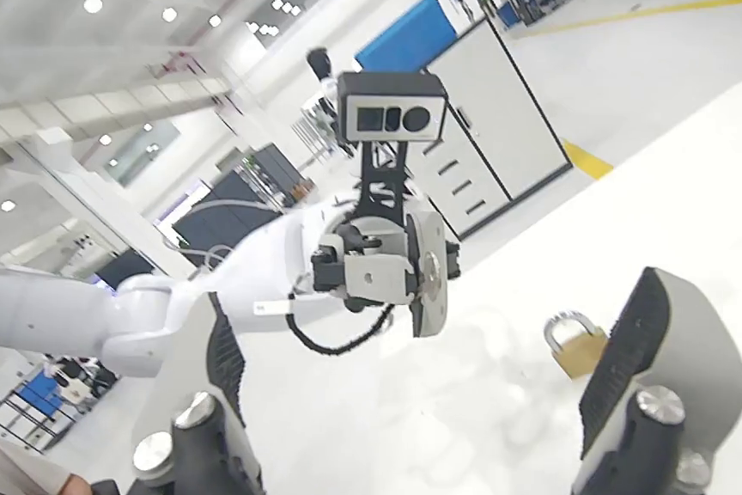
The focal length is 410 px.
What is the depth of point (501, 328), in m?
0.455
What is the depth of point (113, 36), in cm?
483.8
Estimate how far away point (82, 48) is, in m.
4.524
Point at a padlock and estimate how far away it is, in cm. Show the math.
Location: (578, 356)
Endpoints: (555, 358), (595, 325)
Size in pixels = sqrt((595 - 555)^2 + (358 - 325)^2) = 52 px
Physical size ≈ 4.0 cm
Distance from the camera = focal length * physical size / size in pixels = 410 * 4.0 / 52 = 31.5 cm
